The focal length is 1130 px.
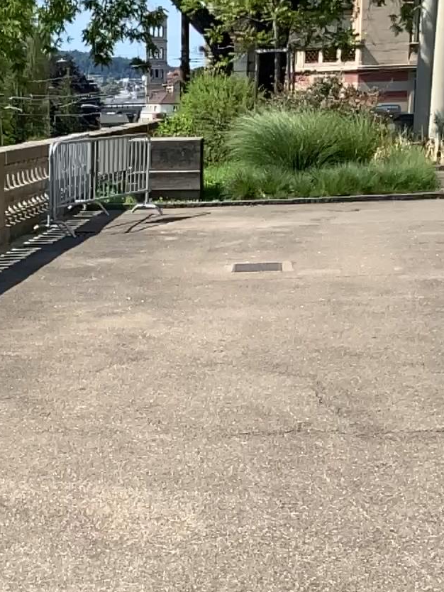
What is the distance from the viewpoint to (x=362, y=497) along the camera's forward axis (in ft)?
14.3

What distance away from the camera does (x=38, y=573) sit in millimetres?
3772

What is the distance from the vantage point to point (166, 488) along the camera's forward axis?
454cm

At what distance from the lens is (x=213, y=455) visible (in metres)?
4.88

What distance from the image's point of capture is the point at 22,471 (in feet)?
15.8
